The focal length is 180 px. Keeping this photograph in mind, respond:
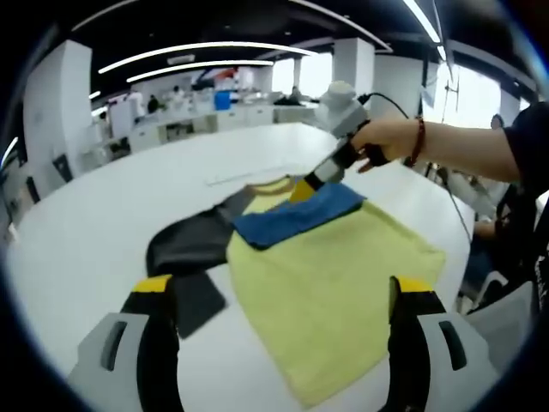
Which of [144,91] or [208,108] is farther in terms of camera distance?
[144,91]

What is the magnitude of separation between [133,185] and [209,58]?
680.2 centimetres

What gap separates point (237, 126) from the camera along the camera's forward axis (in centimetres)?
221.6

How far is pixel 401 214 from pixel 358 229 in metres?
0.150

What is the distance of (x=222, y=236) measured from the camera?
0.306m

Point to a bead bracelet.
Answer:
(419, 138)

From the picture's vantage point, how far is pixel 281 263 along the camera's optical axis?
0.269 metres

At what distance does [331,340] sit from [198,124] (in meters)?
4.911

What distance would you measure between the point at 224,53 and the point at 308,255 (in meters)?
7.028

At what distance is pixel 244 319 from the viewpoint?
190 millimetres

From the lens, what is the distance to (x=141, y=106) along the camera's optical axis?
2.750 m

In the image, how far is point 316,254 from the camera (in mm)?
283

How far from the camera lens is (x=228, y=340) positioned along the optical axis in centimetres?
16.4

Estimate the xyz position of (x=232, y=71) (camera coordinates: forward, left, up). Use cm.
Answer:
(515.8, 172.6, 464.4)

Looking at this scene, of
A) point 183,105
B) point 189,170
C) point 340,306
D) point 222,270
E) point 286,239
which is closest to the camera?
point 340,306

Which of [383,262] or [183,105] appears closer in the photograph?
[383,262]

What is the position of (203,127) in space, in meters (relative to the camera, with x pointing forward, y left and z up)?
(4.111, 1.984, 1.901)

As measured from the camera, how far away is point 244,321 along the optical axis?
0.188 m
